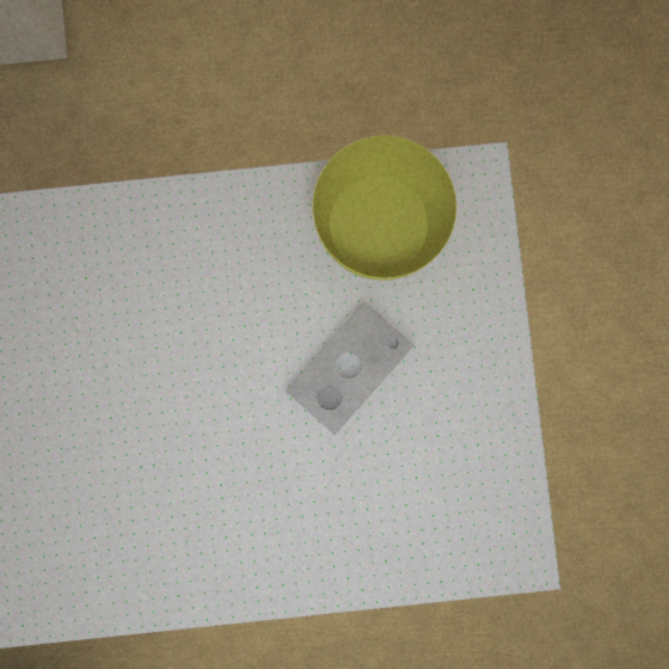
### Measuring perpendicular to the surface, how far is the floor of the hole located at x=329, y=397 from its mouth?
approx. 1.3 cm

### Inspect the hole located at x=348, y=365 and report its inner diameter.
approx. 3.9 cm

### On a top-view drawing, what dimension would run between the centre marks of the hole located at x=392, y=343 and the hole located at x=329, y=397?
approx. 12.5 cm

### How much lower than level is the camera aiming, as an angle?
approx. 88 deg

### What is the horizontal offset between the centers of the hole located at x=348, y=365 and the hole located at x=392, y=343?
approx. 7.4 cm

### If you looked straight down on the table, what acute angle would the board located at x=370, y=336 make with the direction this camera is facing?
approx. 42 deg

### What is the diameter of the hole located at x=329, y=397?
approx. 3.7 cm

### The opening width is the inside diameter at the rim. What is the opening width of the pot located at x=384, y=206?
approx. 19.3 cm

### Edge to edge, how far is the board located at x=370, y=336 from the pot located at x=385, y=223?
approx. 4.0 cm

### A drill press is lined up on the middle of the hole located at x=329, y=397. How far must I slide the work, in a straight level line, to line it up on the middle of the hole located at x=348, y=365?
approx. 5.6 cm

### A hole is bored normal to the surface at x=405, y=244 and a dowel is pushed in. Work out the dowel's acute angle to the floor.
approx. 90 deg

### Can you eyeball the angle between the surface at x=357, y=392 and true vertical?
approx. 90 deg

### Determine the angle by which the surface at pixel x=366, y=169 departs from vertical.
approx. 22 deg

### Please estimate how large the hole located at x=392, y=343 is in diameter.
approx. 1.6 cm

